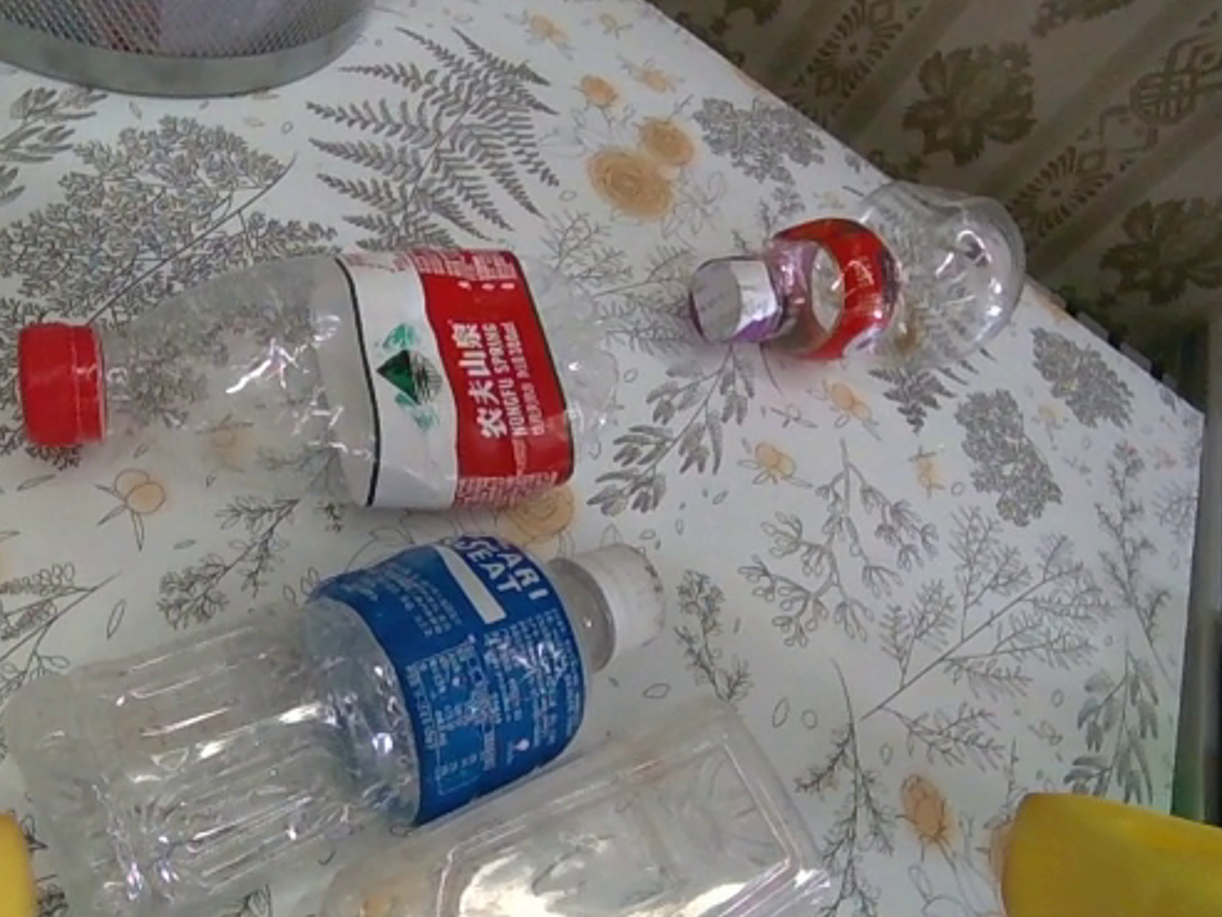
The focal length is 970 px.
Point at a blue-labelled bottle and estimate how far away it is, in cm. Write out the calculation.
Pixel: (413, 707)
Opposite edges: (311, 600), (392, 824)
Apparent span = √((392 - 311)² + (824 - 600)²) = 238 px
Real span ≈ 5.4 cm
Depth = focal length · real span / apparent span = 970 · 5.4 / 238 = 22.0 cm
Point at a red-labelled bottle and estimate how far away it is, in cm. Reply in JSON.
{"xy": [438, 376], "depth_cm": 28.5}
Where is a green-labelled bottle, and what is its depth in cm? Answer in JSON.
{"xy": [584, 898], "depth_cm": 20.5}
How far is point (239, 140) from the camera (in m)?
0.354
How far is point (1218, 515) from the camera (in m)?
0.461
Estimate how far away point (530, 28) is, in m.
0.451
